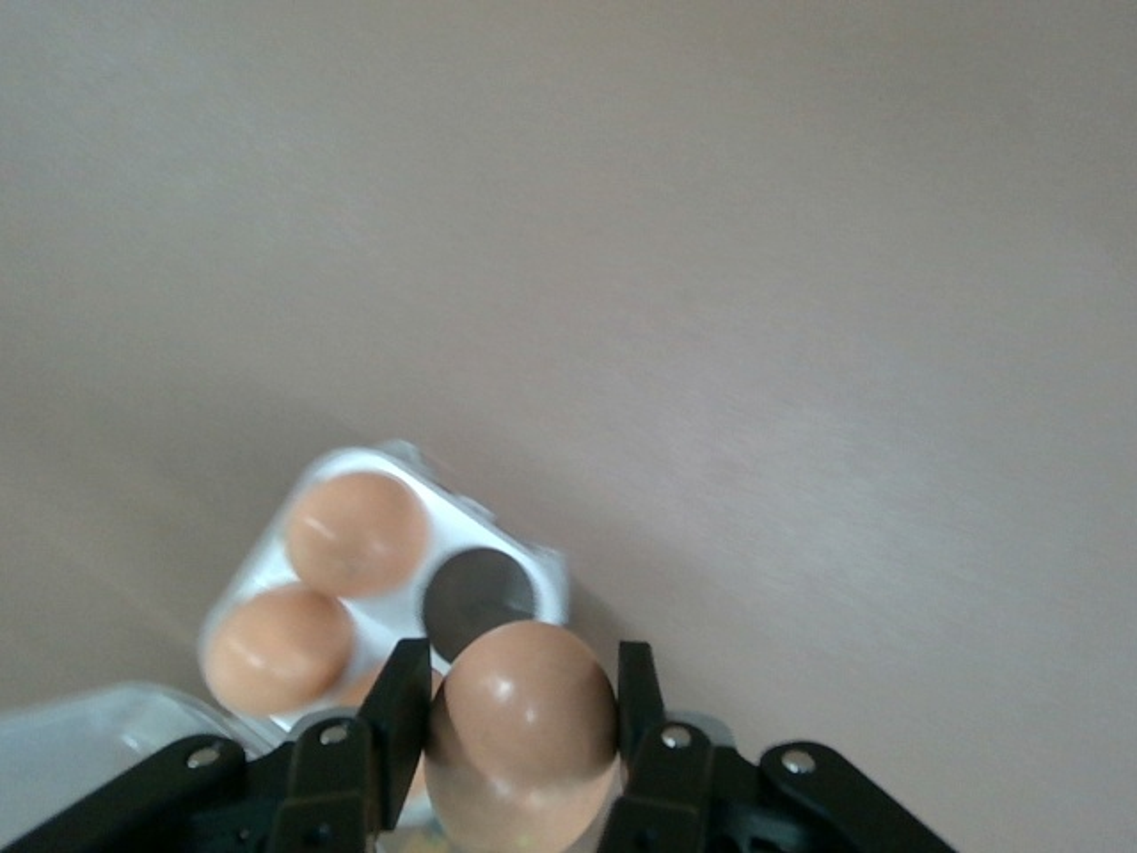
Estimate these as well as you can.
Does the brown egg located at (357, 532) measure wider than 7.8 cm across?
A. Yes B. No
B
